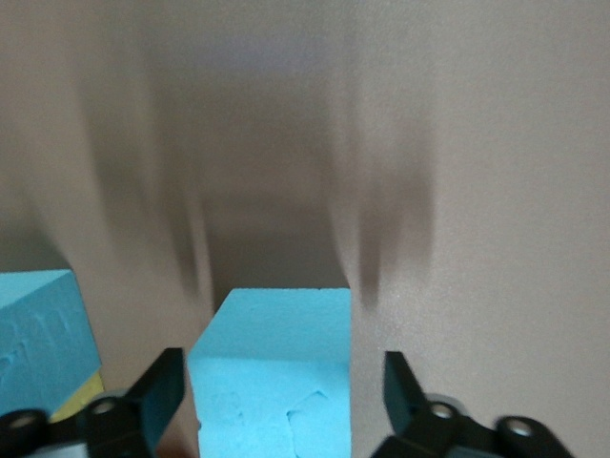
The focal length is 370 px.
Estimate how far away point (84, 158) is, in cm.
17.1
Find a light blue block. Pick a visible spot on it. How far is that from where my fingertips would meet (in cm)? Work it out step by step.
Where the fingertips would meet: pixel (284, 373), depth ≈ 16.4 cm
Light blue block: pixel (50, 357), depth ≈ 17.3 cm
Forward = object depth - fingertip depth = 17.3 - 16.4 = 0.9 cm
Right of the fingertips ≈ -11.2 cm
Down from the fingertips ≈ -0.4 cm
Distance = √(forward² + right² + down²) = √(0.9² + (-11.2)² + (-0.4)²) = 11.2 cm
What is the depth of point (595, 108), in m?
0.15
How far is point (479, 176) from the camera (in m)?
0.16
